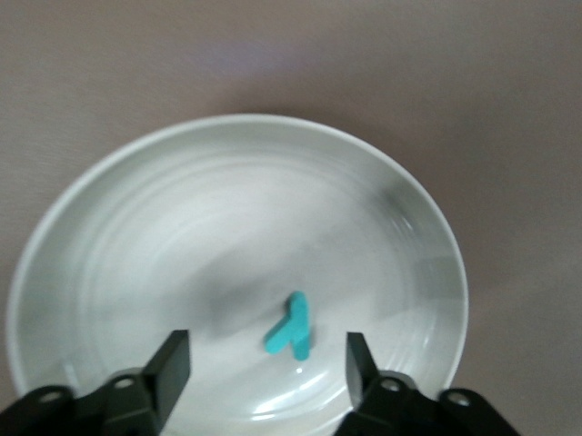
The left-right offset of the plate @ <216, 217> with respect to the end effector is 2 centimeters left.
